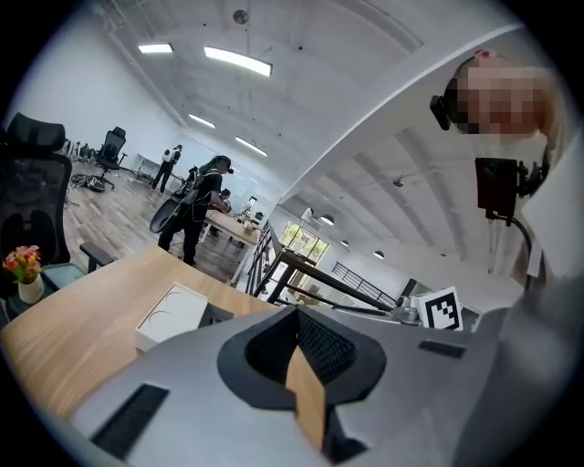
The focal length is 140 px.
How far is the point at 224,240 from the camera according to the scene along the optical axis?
357.3 centimetres

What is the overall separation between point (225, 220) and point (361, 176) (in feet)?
11.73

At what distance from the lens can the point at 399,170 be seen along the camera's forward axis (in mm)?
2485

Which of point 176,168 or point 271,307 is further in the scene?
point 176,168

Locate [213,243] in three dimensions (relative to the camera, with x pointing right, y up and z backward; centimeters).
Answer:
(-187.7, -18.7, -289.9)

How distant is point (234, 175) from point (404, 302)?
5675 millimetres

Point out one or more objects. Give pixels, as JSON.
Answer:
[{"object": "box", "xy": [169, 315]}]

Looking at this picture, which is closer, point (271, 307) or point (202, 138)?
point (271, 307)

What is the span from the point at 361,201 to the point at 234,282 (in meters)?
4.57

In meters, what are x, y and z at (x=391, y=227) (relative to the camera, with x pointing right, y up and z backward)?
(3.785, 0.291, -4.717)

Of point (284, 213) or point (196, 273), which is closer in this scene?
point (196, 273)

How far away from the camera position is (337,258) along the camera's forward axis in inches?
250.18

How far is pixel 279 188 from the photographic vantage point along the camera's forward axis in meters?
5.49

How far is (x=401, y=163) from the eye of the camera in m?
2.28

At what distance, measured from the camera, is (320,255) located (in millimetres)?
6285

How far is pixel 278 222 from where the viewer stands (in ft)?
20.52

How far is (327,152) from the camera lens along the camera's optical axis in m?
1.38

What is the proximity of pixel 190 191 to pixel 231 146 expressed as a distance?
4.59m
